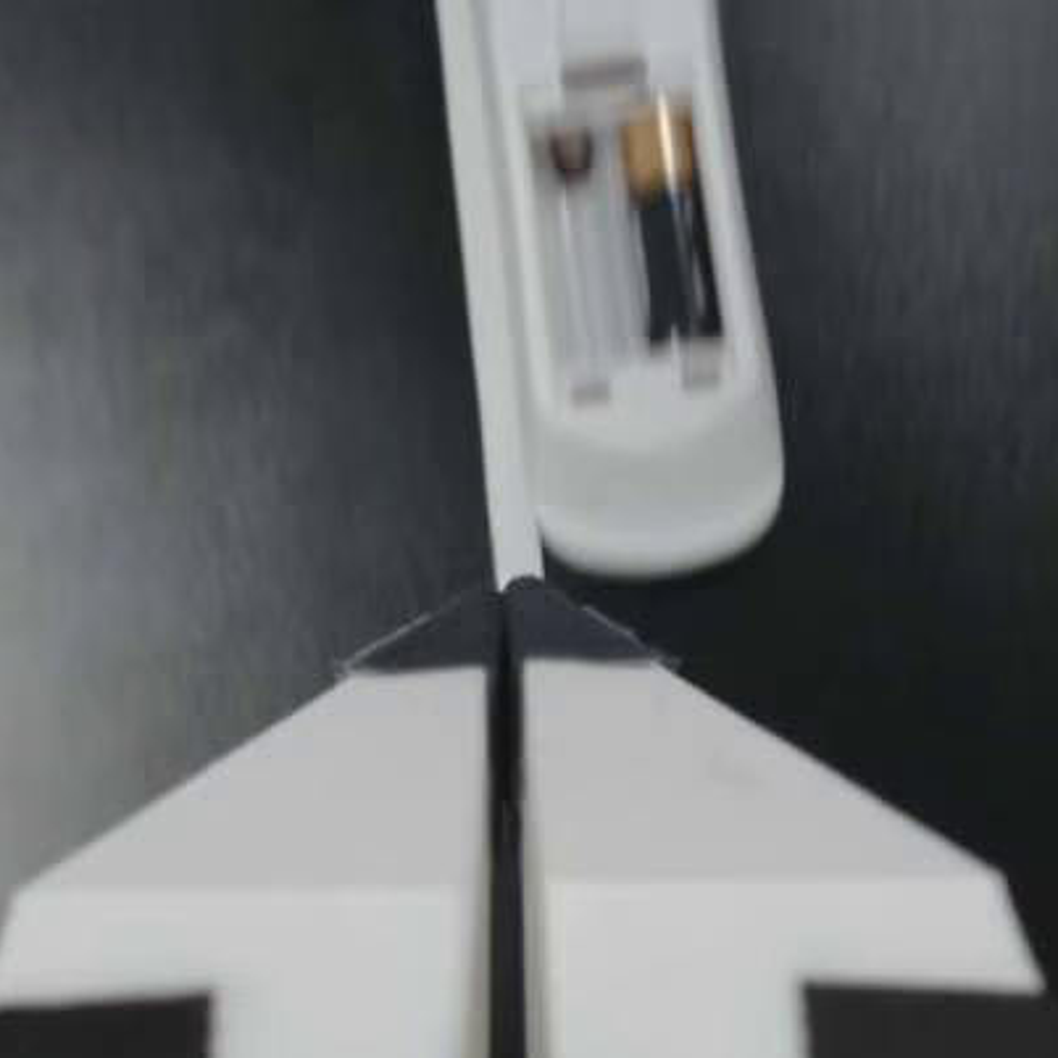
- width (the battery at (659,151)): 1.2 cm
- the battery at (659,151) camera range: 30.7 cm
